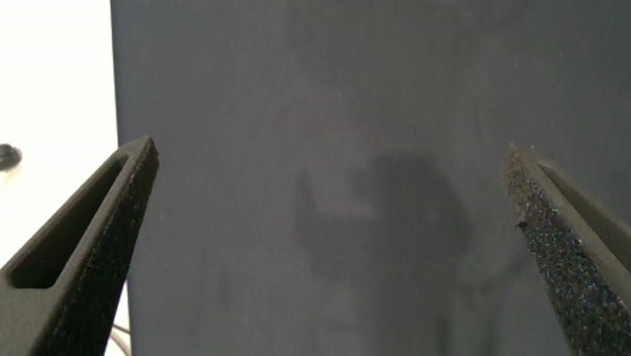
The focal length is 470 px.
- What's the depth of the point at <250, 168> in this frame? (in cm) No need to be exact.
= 37
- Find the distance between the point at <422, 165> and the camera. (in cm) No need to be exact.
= 35
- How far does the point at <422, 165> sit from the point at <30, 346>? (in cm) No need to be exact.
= 31
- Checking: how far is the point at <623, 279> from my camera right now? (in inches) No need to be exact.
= 3
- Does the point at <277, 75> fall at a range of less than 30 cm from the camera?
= no
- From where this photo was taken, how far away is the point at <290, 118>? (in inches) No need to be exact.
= 14
